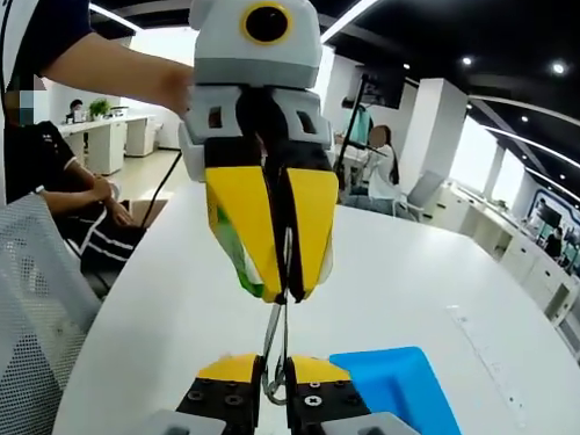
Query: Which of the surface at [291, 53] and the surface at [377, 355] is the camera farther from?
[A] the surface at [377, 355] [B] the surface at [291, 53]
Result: A
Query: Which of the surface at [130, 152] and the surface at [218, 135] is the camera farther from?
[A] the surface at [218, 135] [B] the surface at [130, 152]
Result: B
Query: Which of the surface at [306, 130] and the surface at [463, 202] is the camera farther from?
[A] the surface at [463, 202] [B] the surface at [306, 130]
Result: A
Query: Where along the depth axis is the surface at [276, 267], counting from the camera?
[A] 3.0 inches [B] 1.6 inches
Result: A
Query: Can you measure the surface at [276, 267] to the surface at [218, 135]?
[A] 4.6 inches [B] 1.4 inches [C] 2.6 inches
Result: C
